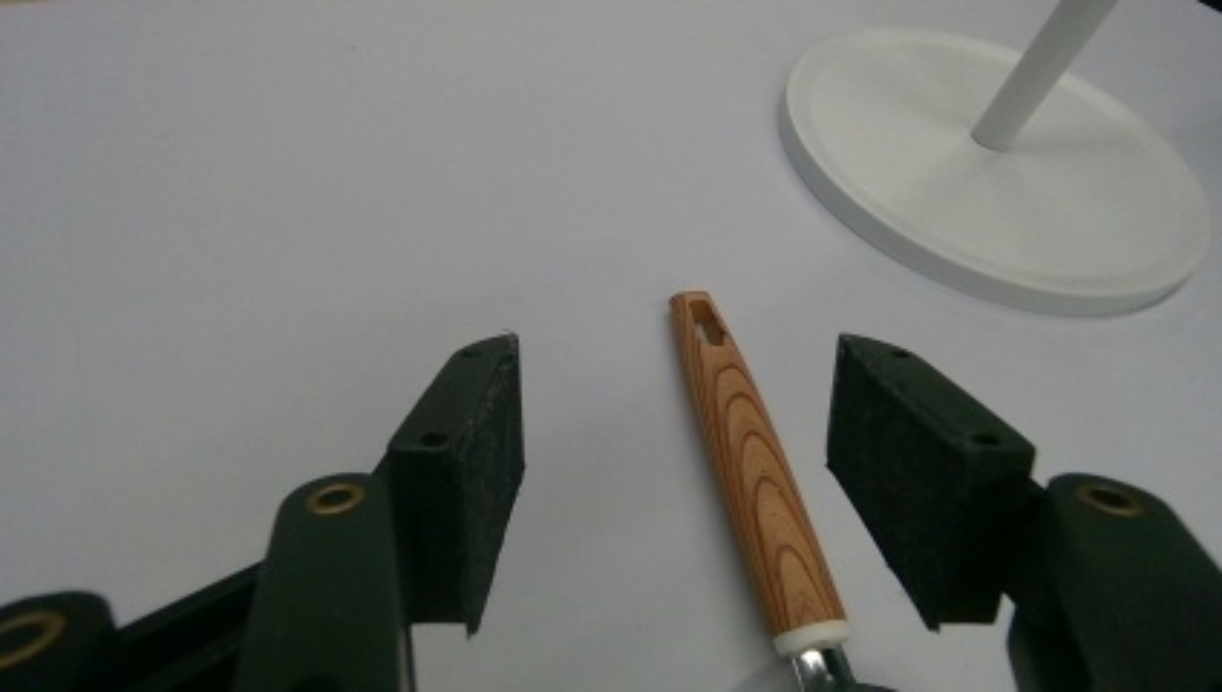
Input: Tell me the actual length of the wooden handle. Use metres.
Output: around 0.117 metres
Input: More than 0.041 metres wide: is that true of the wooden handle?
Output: no
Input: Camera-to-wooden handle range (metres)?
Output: around 0.165 metres
